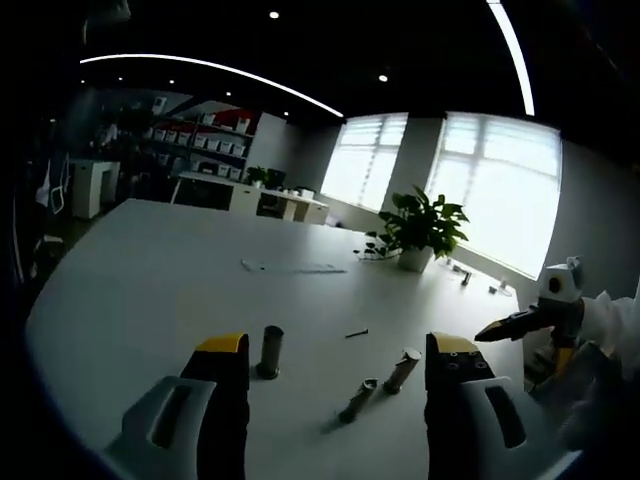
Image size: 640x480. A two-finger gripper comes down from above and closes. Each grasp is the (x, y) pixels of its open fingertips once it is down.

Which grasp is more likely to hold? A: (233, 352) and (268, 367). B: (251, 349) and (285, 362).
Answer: B

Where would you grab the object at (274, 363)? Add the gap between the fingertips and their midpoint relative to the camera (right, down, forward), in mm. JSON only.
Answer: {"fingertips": [[246, 348], [294, 355]], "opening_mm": 53, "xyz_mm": [-66, 114, 195]}

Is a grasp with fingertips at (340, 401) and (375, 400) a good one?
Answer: Yes

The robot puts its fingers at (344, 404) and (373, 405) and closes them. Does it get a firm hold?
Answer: Yes

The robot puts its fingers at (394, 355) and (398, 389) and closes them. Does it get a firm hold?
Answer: Yes

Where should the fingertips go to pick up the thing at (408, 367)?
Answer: [[380, 361], [420, 381]]

